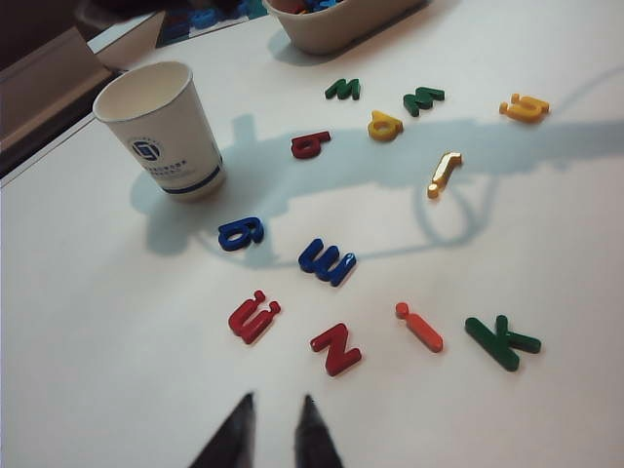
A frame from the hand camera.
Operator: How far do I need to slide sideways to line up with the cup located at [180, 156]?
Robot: 0.093 metres left
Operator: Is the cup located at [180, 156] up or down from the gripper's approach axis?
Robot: down
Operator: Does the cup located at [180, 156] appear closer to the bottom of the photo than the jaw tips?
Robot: no
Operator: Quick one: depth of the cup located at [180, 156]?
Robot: 0.317 metres
